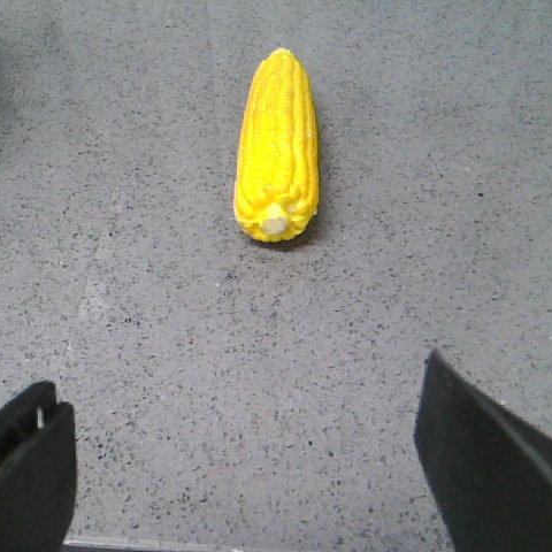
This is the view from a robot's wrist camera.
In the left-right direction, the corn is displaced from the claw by 0.020 m to the right.
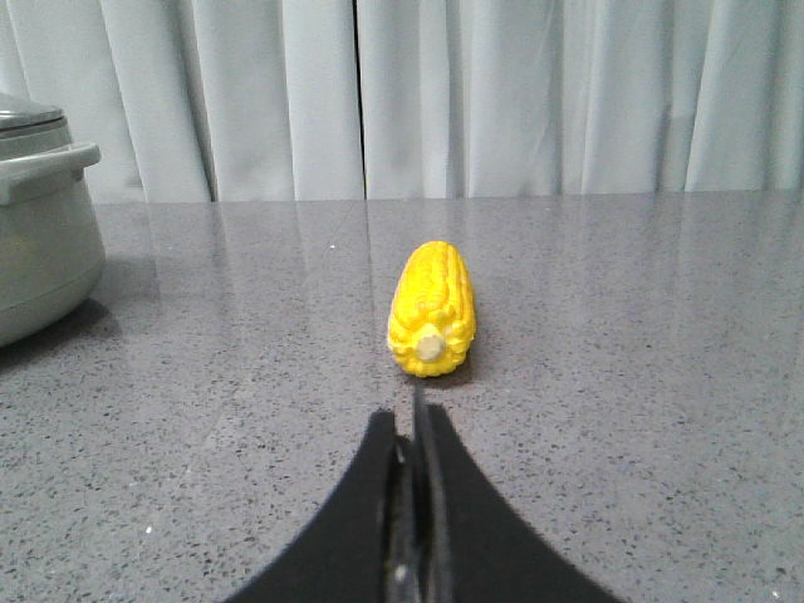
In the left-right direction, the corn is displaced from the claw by 0.013 m to the right.
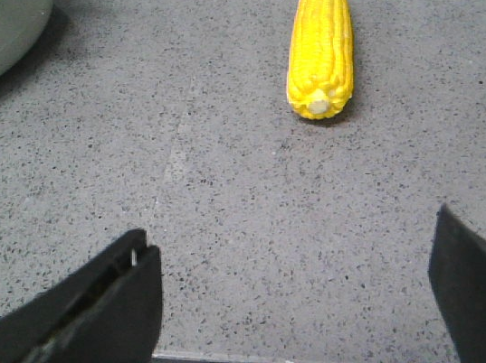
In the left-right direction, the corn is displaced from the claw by 0.020 m to the right.
